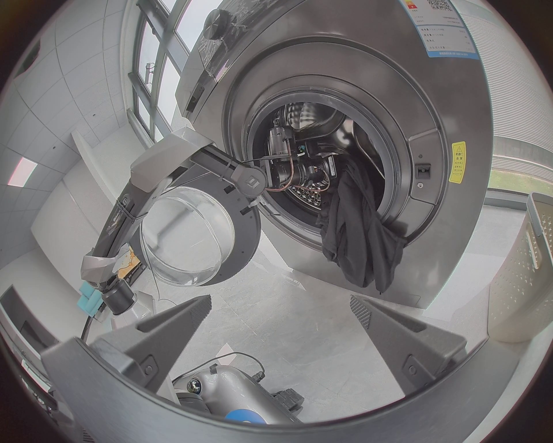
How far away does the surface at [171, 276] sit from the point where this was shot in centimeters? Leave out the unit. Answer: 37
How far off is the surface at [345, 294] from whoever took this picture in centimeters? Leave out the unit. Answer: 50
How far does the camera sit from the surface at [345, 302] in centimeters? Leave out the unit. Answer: 48
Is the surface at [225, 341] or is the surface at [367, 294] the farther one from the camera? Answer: surface at [225, 341]
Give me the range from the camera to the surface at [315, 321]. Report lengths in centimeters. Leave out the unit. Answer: 48
